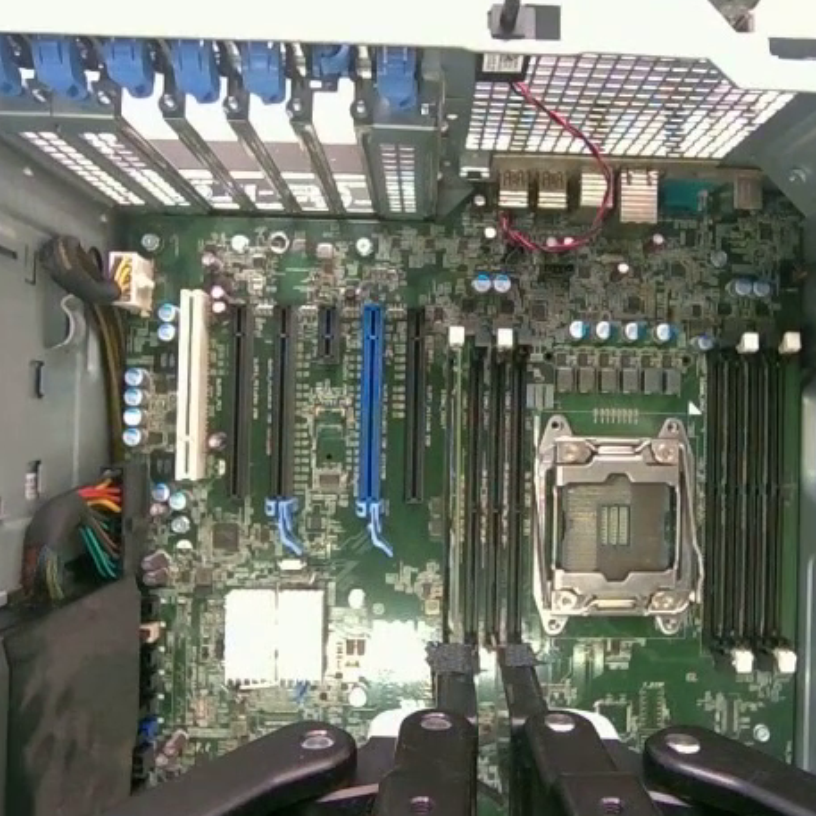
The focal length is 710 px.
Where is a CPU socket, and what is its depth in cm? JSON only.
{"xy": [615, 513], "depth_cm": 33.4}
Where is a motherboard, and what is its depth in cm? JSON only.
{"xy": [416, 436], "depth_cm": 33.3}
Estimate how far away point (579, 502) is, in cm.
33.3
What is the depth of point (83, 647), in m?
0.254
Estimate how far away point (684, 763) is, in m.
0.098
